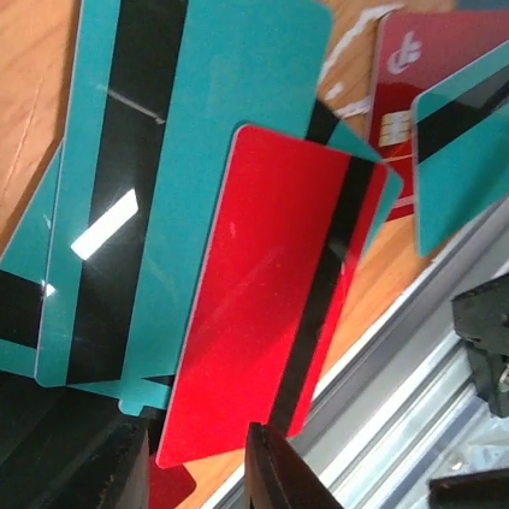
**Which side of the red card at pixel (276,277) needs a block so the teal credit card at pixel (498,118) can't slide sideways into it, right or left, from the camera's view?**
Right

**In a horizontally flipped copy of this photo, is the red card at pixel (276,277) to the right or left of the teal credit card at pixel (498,118)?**
Right

**If this photo were turned upside down, which would then appear higher in it: the red card at pixel (276,277) or the teal credit card at pixel (498,118)?**
The red card

